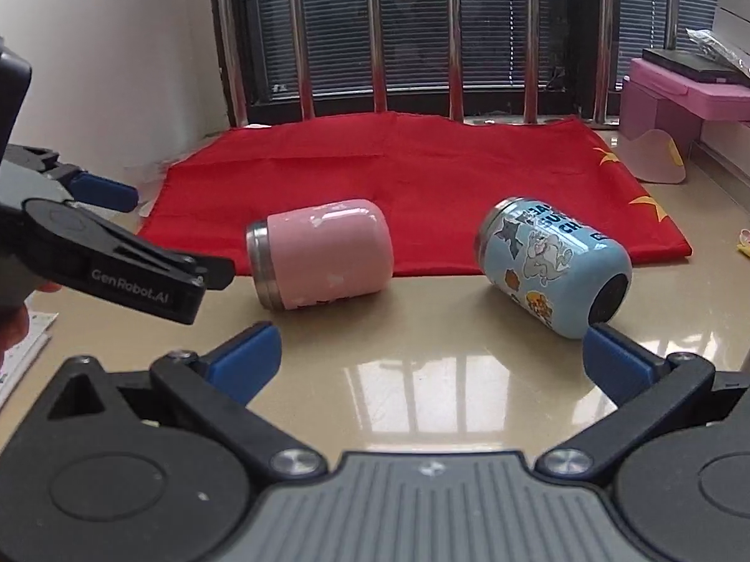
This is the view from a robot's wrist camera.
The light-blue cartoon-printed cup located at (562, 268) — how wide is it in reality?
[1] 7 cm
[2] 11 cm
1
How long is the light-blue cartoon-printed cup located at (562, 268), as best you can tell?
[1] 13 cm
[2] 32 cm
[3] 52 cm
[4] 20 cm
1
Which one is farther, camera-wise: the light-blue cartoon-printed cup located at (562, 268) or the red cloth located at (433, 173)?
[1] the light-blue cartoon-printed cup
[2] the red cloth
2
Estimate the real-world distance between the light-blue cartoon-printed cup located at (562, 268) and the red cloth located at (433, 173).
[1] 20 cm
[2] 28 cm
2
